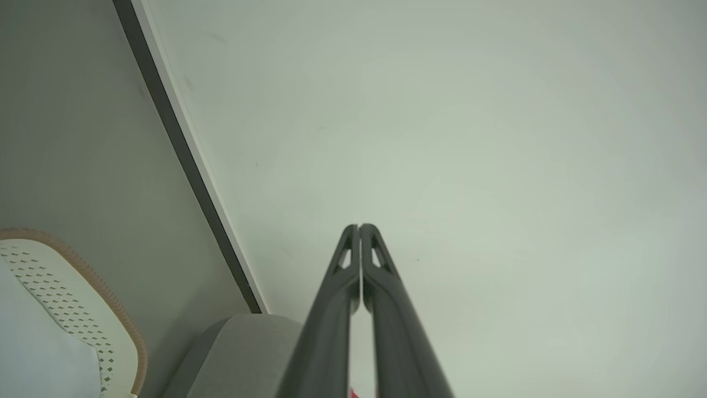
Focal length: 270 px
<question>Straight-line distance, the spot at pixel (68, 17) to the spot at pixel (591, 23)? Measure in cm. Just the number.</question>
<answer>94.2</answer>
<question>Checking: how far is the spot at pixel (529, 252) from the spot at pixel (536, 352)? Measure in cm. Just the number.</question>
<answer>53.8</answer>
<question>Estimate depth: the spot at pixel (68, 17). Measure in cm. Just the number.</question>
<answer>42.1</answer>
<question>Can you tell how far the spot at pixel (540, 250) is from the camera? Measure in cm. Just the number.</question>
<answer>76.9</answer>
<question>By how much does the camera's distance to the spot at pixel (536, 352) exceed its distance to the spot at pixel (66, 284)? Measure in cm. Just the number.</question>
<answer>69.5</answer>
